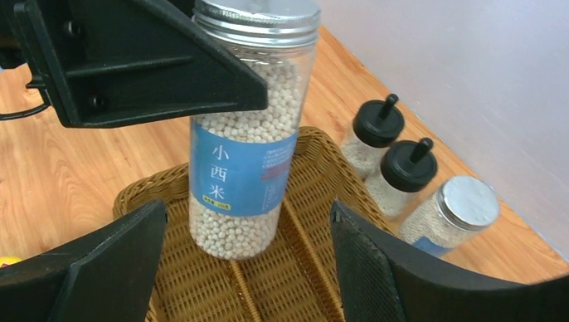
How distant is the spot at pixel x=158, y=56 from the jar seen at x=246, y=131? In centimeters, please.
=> 5 centimeters
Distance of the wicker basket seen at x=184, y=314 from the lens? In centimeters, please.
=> 40 centimeters
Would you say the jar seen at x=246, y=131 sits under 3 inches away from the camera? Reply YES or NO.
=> NO
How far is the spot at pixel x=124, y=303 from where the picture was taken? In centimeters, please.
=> 10 centimeters
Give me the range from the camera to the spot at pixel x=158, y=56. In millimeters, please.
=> 142 millimeters
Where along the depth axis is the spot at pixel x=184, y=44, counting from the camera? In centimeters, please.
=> 14 centimeters
